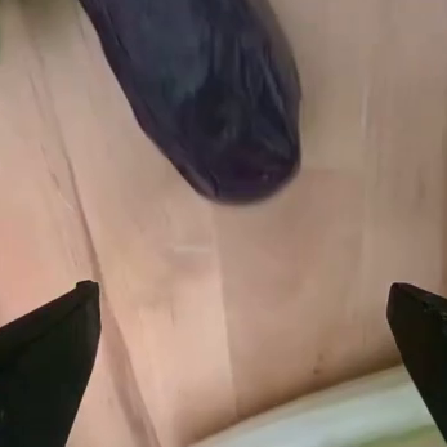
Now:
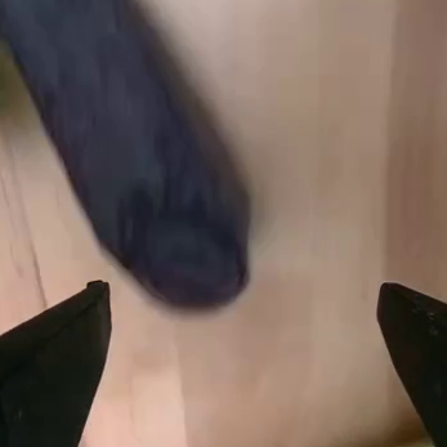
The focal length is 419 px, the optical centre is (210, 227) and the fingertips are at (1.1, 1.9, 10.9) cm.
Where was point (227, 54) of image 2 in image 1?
out of view
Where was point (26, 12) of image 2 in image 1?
out of view
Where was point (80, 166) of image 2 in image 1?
[119, 34]
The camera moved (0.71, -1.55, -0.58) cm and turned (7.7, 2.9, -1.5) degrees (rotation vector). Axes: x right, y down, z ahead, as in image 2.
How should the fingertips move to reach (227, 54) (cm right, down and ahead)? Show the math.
In image 1: out of view, so can't triangulate
Depth: about 11.1 cm
Right of the camera = (x - centre x) * depth / focal length = (227 - 210) * 11.1 / 419 = 0.5 cm
Down from the camera = (y - centre y) * depth / focal length = (54 - 227) * 11.1 / 419 = -4.6 cm
Offset = (right, down, depth) - fingertips = (0.5, -4.6, 11.1) - (1.1, 1.9, 10.9) = (-0.6, -6.5, 0.2) cm
If I closed now, would that point be between the fingertips? no
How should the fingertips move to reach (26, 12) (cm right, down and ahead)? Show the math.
In image 1: out of view, so can't triangulate
Depth: about 9.7 cm
Right of the camera = (x - centre x) * depth / focal length = (26 - 210) * 9.7 / 419 = -4.3 cm
Down from the camera = (y - centre y) * depth / focal length = (12 - 227) * 9.7 / 419 = -5.0 cm
Offset = (right, down, depth) - fingertips = (-4.3, -5.0, 9.7) - (1.1, 1.9, 10.9) = (-5.4, -6.9, -1.2) cm
If I closed now, would that point be between the fingertips? no
